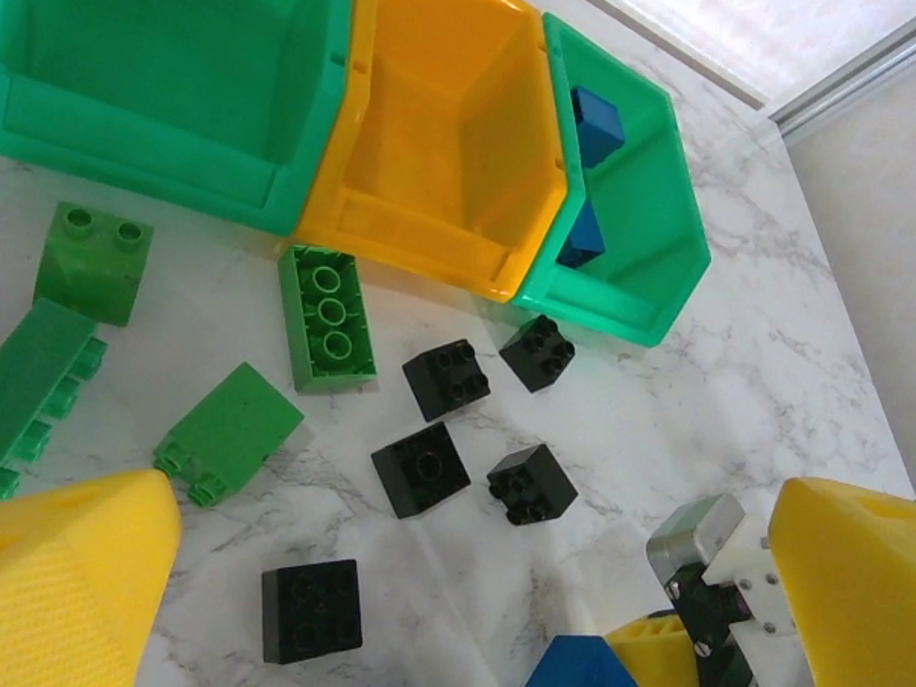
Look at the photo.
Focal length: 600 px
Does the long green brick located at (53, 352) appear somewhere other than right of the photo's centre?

Yes.

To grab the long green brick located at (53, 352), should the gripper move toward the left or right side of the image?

Left.

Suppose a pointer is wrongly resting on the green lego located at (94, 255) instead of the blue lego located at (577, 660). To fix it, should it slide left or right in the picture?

Right.

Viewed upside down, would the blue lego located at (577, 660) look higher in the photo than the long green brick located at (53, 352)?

Yes.

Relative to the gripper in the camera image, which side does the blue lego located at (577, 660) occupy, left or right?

Right.

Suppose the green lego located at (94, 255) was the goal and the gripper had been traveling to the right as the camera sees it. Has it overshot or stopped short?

Overshot.

